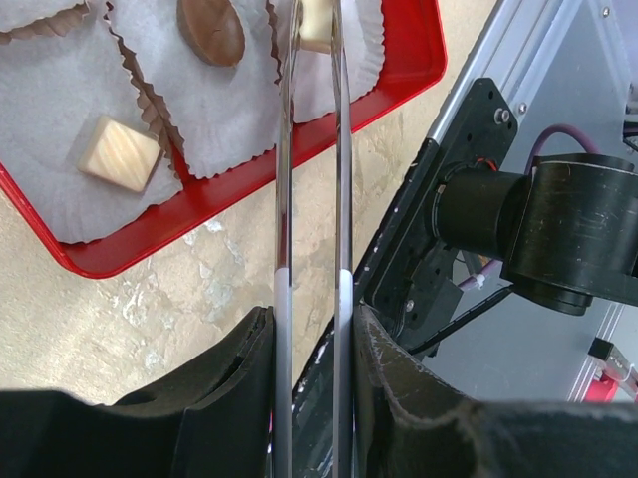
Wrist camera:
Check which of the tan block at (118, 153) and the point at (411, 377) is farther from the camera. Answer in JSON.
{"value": "tan block at (118, 153)"}
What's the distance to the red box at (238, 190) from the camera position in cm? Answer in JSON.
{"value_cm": 17.6}
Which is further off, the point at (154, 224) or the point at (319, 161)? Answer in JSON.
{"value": "point at (319, 161)"}
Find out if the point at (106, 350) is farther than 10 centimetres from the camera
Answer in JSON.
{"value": true}
